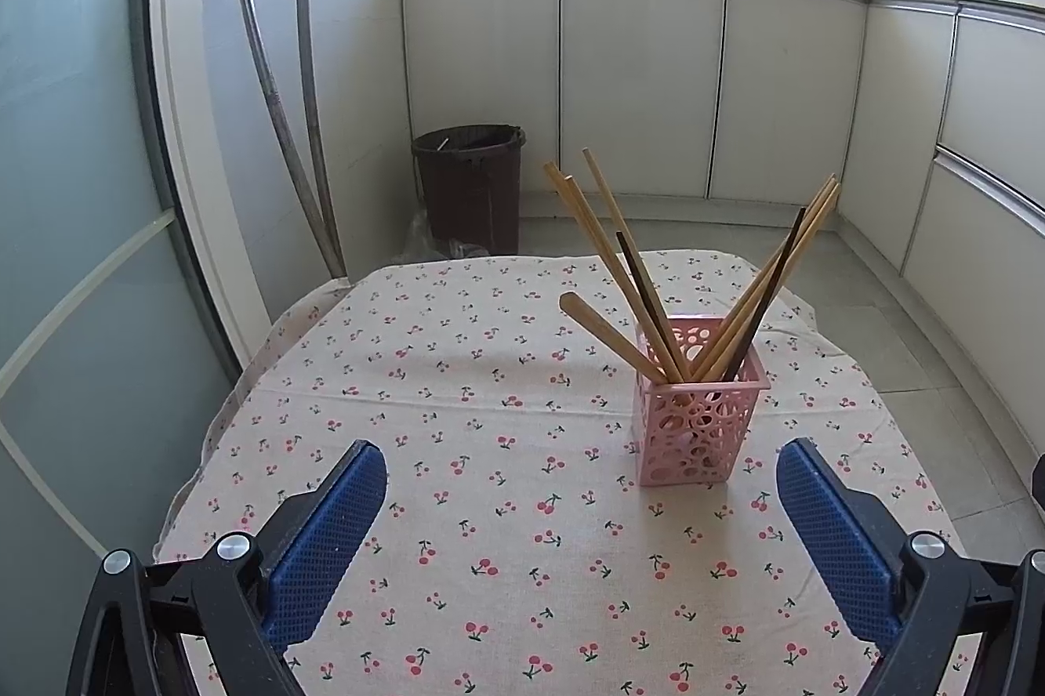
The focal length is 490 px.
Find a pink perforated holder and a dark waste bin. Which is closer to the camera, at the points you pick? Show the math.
Pink perforated holder: at (691, 428), depth ≈ 29.6 cm
Dark waste bin: at (468, 166), depth ≈ 95.5 cm
Compare the depths: 29.6 < 95.5
Closer to the camera: pink perforated holder
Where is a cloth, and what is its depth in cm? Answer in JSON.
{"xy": [525, 601], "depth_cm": 25.7}
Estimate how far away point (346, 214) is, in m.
0.87
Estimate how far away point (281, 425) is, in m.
0.36
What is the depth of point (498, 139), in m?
1.14
